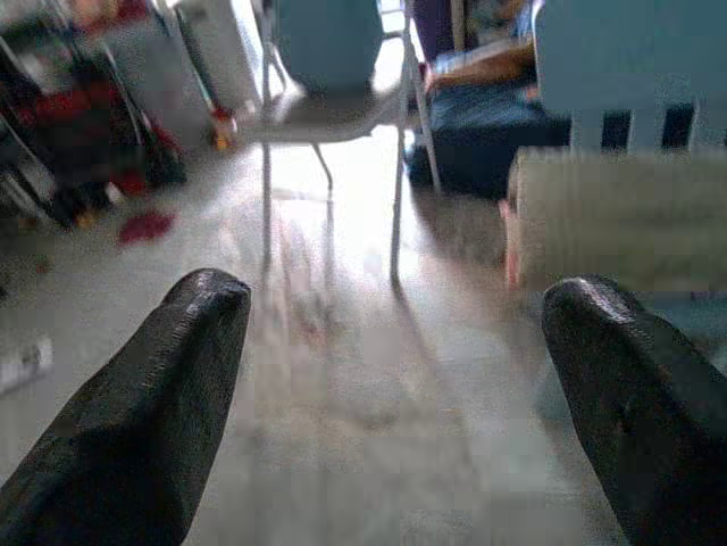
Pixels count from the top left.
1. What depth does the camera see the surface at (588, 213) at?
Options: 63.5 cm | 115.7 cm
63.5 cm
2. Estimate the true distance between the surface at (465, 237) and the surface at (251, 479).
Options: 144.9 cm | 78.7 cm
78.7 cm
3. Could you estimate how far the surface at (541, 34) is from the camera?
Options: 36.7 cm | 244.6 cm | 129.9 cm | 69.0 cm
69.0 cm
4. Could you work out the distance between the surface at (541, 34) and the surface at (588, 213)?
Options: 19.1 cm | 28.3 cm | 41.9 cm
28.3 cm
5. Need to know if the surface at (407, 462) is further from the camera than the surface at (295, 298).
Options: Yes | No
No
